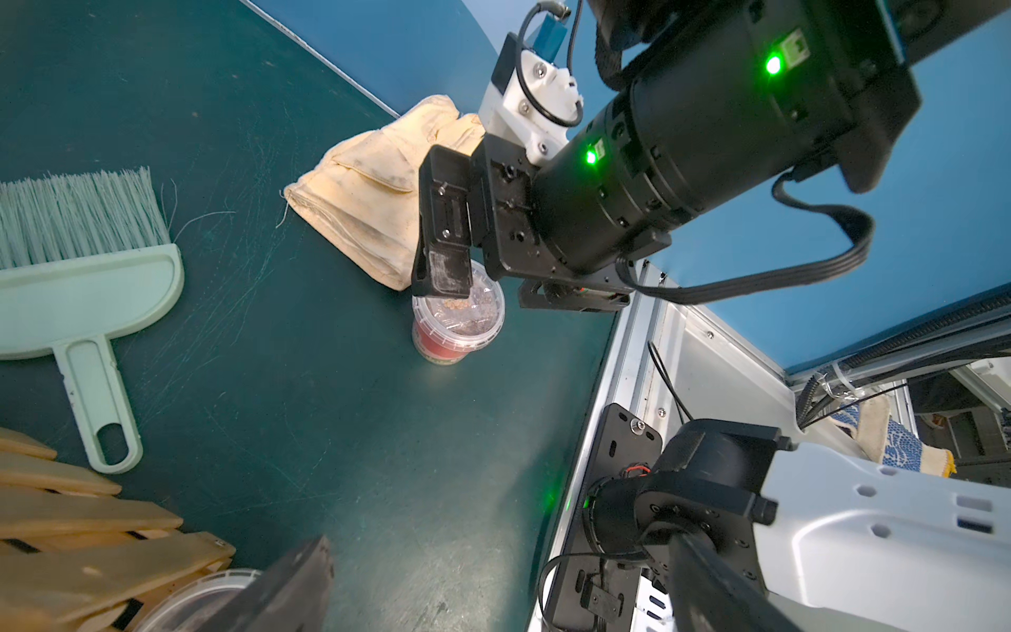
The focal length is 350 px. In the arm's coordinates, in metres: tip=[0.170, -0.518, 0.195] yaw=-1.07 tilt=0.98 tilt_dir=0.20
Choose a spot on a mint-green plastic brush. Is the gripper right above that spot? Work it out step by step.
Mint-green plastic brush: at (89, 255)
Where the gripper would land: (396, 533)
Error right in the picture ≈ -0.213 m
Error up in the picture ≈ 0.153 m
Picture right, in the arm's axes = (cos(yaw), sin(yaw)) = (cos(-1.07), sin(-1.07)) = (0.480, -0.877)
Picture up, in the arm's axes = (-sin(yaw), cos(yaw)) = (0.877, 0.480)
Move = error right × picture right + error up × picture up = -0.213 × (0.480, -0.877) + 0.153 × (0.877, 0.480) = (0.032, 0.260) m
Target = tip + move = (0.170, -0.518) + (0.032, 0.260) = (0.202, -0.258) m
Length of the move = √(0.032² + 0.260²) = 0.262 m
Lined up (within 0.02 m)? 0.262 ≥ 0.02, so no
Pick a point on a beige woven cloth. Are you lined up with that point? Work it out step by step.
Beige woven cloth: at (356, 196)
Where the gripper would land: (396, 533)
Error right in the picture ≈ -0.067 m
Error up in the picture ≈ 0.249 m
Picture right, in the arm's axes = (cos(yaw), sin(yaw)) = (cos(-1.07), sin(-1.07)) = (0.480, -0.877)
Picture up, in the arm's axes = (-sin(yaw), cos(yaw)) = (0.877, 0.480)
Move = error right × picture right + error up × picture up = -0.067 × (0.480, -0.877) + 0.249 × (0.877, 0.480) = (0.186, 0.178) m
Target = tip + move = (0.170, -0.518) + (0.186, 0.178) = (0.356, -0.340) m
Length of the move = √(0.186² + 0.178²) = 0.257 m
Lined up (within 0.02 m)? 0.257 ≥ 0.02, so no
